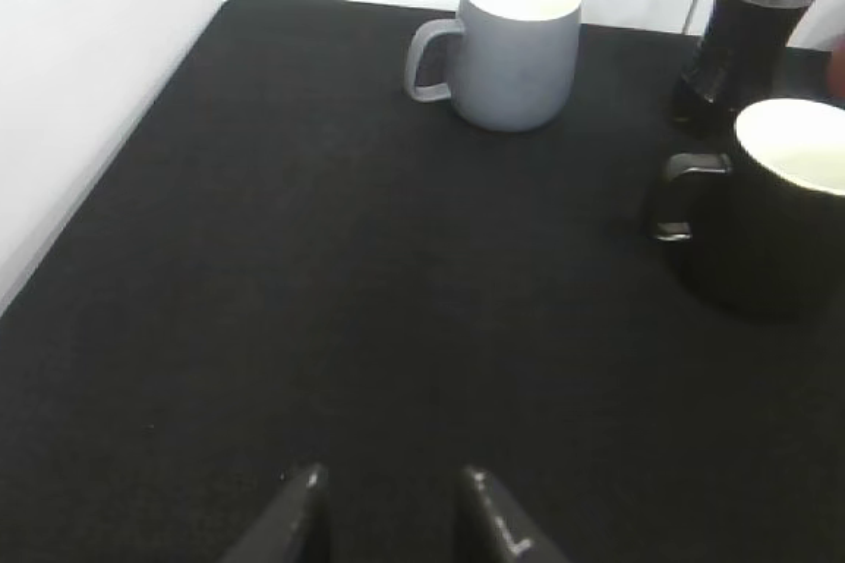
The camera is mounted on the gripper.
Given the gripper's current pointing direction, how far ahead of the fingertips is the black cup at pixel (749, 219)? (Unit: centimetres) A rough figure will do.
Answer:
27 cm more.
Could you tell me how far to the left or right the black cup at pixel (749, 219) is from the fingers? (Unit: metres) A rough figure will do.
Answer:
0.19 m to the right or so.
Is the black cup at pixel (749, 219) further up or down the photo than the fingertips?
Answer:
The black cup at pixel (749, 219) is further up in the photo.
